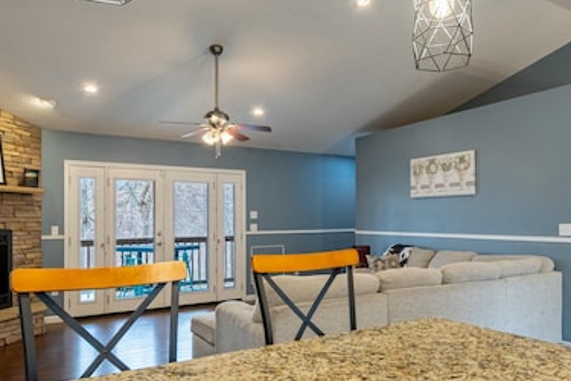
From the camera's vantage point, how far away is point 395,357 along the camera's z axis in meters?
1.10

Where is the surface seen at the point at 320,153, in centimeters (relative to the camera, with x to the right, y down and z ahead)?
(63, -62, 826)

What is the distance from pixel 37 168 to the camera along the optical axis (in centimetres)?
627

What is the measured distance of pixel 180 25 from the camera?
4.40 meters

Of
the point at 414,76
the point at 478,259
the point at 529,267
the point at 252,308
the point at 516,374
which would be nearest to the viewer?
the point at 516,374

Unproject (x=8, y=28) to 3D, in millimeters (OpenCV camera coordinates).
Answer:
(-2142, -1250, 4246)

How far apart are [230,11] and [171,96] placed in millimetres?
1670

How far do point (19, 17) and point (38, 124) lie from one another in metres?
2.42

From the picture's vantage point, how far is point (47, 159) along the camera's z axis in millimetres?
6436

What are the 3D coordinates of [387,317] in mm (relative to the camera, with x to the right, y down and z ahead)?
(713, 887, 3214)

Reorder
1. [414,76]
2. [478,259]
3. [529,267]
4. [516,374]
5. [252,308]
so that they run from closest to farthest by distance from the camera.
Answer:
[516,374]
[252,308]
[529,267]
[478,259]
[414,76]

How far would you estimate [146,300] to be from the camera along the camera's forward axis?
1.49 metres

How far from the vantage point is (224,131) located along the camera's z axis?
180 inches

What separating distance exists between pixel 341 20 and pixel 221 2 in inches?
44.5

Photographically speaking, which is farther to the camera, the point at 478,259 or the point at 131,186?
the point at 131,186

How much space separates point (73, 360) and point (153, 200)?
2.88 meters

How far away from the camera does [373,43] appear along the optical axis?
5.06 m

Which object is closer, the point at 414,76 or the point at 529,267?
the point at 529,267

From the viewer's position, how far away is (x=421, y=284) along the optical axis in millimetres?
3440

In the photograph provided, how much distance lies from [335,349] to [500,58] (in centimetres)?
533

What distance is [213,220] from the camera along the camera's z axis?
7.36 m

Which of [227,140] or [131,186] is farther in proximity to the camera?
[131,186]

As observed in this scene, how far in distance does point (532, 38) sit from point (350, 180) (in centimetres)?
405
